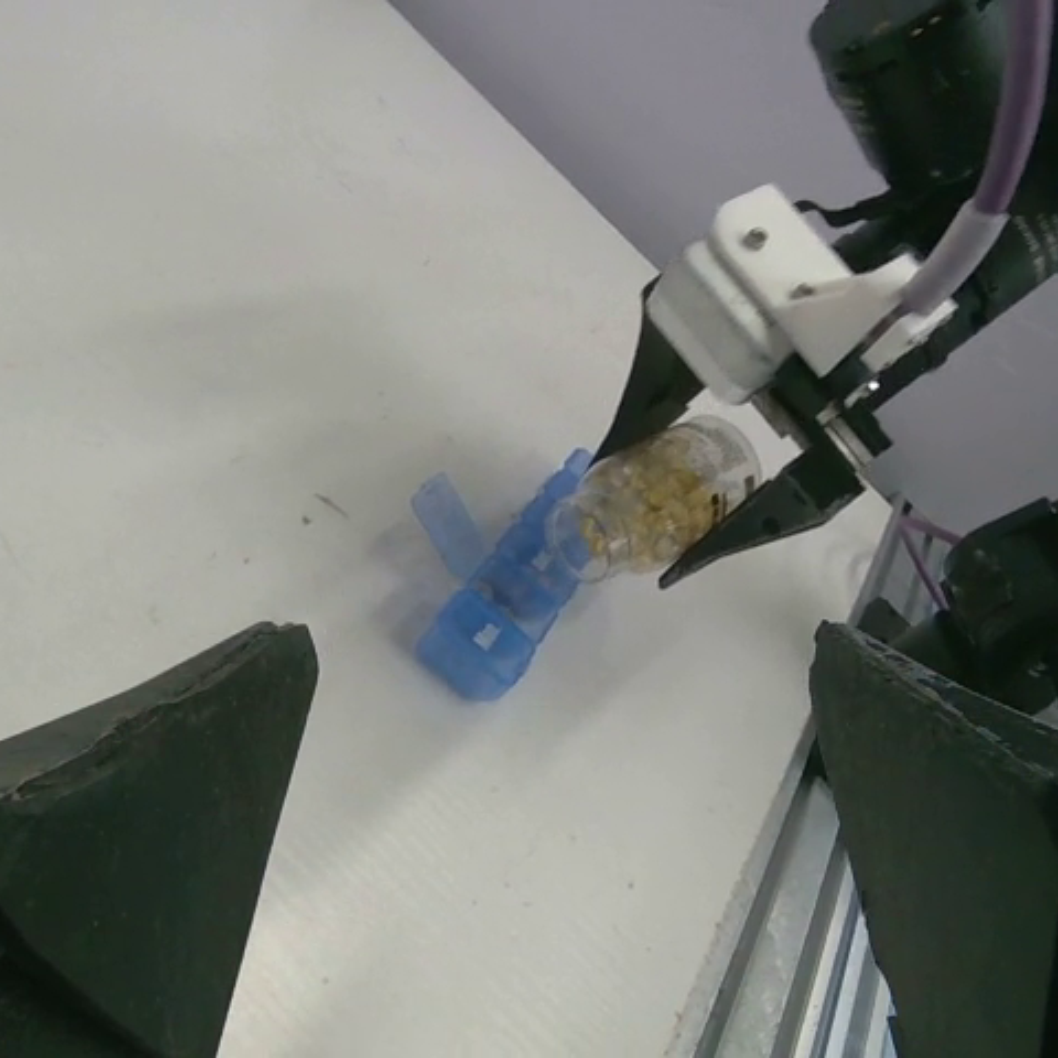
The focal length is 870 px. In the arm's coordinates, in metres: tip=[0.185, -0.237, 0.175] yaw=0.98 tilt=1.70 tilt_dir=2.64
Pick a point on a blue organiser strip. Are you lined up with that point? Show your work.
Blue organiser strip: pixel (481, 640)
Where the gripper would land if it went straight down: (239, 957)
Error right in the image: about 0.049 m
Error up in the image: about 0.122 m
Image right, in the arm's axes = (cos(yaw), sin(yaw)) = (cos(0.98), sin(0.98)) = (0.557, 0.830)
Image up, in the arm's axes = (-sin(yaw), cos(yaw)) = (-0.830, 0.557)
Move = error right * image right + error up * image up = 0.049 * (0.557, 0.830) + 0.122 * (-0.830, 0.557) = (-0.074, 0.109) m
New position = tip + move = (0.185, -0.237) + (-0.074, 0.109) = (0.111, -0.128) m
Length of the move = sqrt((-0.074)^2 + 0.109^2) = 0.132 m
Lined up (within 0.02 m)? 0.132 >= 0.02, so no
